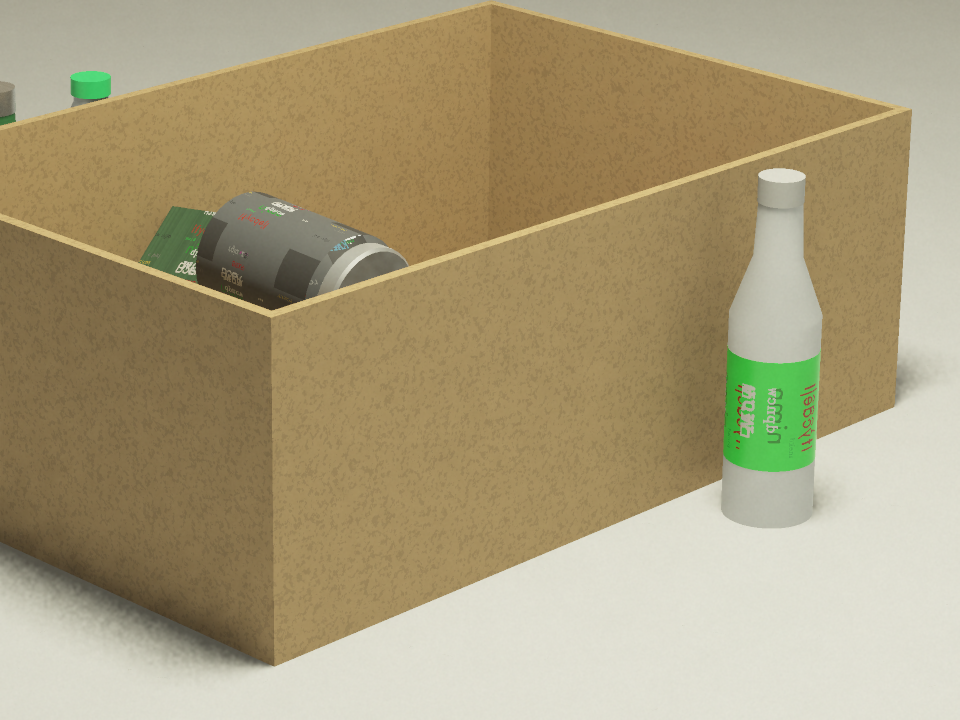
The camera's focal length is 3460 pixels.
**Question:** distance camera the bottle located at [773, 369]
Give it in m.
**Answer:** 2.21

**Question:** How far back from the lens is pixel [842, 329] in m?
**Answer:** 2.38

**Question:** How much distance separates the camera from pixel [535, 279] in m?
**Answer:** 2.13

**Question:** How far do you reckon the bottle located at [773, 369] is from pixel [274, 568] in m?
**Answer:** 0.38

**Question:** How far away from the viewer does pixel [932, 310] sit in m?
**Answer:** 2.64

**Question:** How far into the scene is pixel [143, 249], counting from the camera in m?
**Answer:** 2.43

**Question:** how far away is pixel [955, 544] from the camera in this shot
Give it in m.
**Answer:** 2.23

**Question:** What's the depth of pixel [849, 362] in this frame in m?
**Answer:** 2.40

